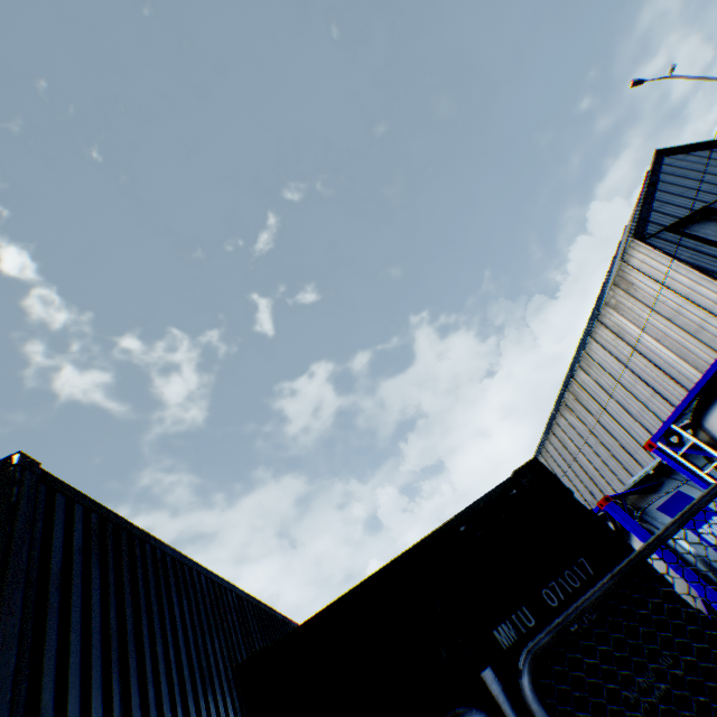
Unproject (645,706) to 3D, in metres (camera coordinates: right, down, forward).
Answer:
(1.56, 1.89, 1.95)

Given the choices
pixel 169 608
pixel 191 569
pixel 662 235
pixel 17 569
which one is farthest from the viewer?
pixel 662 235

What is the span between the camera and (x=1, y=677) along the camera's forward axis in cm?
259

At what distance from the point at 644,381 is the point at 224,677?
81.2 ft

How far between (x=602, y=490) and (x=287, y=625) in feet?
90.5

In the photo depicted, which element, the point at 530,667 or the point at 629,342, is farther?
the point at 629,342

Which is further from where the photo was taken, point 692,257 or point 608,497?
point 692,257

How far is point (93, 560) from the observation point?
4.17 meters

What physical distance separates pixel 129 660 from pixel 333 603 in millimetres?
3161

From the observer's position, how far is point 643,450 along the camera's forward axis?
22656 mm

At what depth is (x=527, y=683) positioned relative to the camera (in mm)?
1926

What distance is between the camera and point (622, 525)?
7.58m

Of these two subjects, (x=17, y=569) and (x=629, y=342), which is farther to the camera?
(x=629, y=342)

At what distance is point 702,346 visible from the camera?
17.3 m

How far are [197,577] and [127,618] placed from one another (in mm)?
2462

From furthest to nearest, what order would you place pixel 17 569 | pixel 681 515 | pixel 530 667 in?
pixel 17 569
pixel 681 515
pixel 530 667

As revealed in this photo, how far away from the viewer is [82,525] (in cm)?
428

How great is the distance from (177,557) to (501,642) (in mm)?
5802

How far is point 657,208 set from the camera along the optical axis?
69.6ft

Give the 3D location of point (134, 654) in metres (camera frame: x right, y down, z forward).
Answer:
(-2.53, 3.35, 4.05)

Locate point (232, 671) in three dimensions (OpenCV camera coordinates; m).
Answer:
(-2.13, 5.28, 6.05)

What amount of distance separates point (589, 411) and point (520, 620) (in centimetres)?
2925

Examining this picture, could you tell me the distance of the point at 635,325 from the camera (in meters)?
20.5
